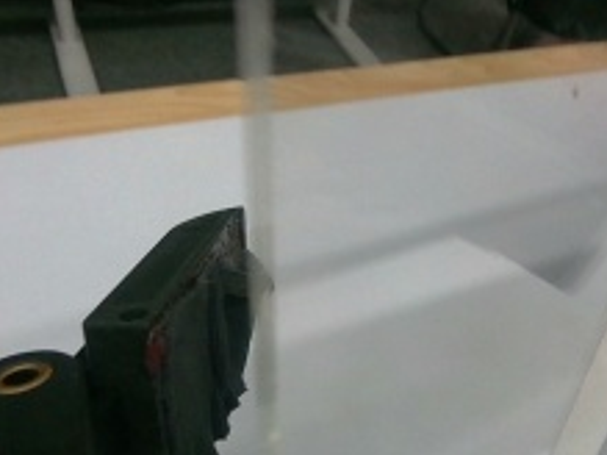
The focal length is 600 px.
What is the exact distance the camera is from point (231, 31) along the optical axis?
5.930ft

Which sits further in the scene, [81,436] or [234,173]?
[234,173]

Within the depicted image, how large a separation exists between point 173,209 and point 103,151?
0.058 metres

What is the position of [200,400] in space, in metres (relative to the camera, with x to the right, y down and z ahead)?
(-0.013, 0.023, 0.081)

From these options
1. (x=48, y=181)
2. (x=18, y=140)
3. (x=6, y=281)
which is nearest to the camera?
(x=6, y=281)

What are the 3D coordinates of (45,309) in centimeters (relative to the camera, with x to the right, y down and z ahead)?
(-9.9, 3.2, 24.8)

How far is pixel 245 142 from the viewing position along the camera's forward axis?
343mm

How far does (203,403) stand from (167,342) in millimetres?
14

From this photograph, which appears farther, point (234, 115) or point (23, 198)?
point (234, 115)

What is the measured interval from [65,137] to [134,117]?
4.1 centimetres

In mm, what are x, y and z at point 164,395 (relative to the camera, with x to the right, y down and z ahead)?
(-16, 19, 72)

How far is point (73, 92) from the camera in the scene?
1445 mm

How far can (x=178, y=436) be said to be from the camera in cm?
7.4

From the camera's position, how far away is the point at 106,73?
5.133ft

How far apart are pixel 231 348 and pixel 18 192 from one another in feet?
0.796

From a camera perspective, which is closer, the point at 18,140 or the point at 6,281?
the point at 6,281

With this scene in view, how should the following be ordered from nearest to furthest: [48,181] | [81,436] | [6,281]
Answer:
[81,436] → [6,281] → [48,181]

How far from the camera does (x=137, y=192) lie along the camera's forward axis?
0.997 ft

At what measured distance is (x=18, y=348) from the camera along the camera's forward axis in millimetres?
234

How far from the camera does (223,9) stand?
1914 millimetres

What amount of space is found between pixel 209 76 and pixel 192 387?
1602mm

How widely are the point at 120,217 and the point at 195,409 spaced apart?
0.224 m

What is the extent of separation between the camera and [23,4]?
1799 millimetres
